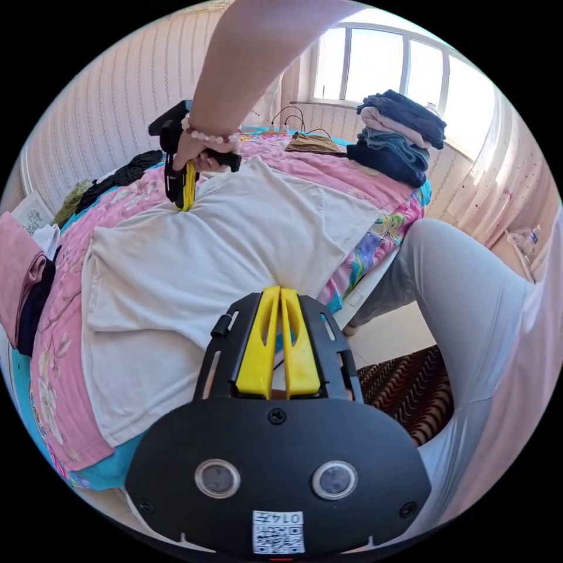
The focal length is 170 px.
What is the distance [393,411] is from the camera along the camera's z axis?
0.254 m

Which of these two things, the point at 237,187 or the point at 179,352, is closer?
the point at 179,352

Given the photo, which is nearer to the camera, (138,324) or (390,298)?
(138,324)

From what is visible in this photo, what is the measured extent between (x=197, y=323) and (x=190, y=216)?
22.5 cm

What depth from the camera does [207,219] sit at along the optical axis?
10.56 inches

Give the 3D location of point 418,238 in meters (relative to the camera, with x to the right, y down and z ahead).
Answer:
(0.364, -0.132, 0.346)

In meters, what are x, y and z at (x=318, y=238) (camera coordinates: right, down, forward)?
(0.053, -0.075, 0.246)

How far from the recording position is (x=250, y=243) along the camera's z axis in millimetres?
237

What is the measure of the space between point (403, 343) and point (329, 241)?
988 millimetres

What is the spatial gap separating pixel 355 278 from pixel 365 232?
8.6cm

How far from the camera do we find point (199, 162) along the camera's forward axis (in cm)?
20.8

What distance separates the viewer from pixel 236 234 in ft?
0.798

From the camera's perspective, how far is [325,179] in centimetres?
38.8

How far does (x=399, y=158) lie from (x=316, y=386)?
79.5cm

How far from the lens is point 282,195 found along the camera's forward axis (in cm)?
32.3

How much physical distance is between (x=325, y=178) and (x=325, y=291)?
350 mm

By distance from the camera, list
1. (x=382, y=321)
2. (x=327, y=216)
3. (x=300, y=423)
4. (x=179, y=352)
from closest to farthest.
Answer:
(x=300, y=423), (x=179, y=352), (x=327, y=216), (x=382, y=321)

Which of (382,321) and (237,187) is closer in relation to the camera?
(237,187)

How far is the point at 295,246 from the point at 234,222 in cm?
11.5

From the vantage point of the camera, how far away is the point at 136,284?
0.179m

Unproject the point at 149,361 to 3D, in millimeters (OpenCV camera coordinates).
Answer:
(-150, 83, 137)

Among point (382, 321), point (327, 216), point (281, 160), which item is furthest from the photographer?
point (382, 321)

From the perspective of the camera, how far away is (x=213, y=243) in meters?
0.231
